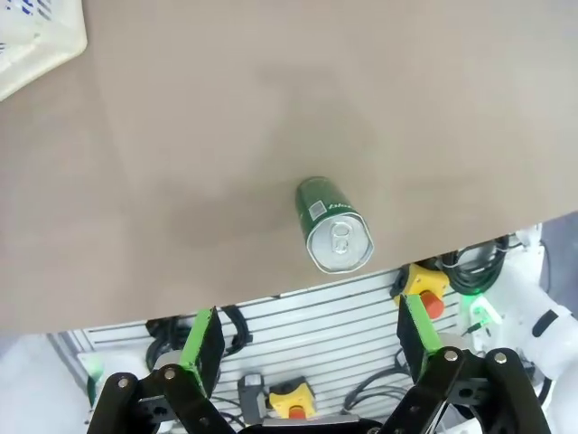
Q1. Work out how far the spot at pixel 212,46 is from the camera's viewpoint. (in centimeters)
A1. 30.5 cm

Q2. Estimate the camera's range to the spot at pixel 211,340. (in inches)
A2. 5.1 in

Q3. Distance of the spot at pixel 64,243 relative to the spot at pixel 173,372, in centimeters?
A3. 36.8 cm

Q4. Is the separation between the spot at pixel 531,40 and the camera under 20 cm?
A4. no

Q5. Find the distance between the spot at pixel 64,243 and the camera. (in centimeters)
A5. 35.9 cm

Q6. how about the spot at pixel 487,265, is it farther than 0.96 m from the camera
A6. no

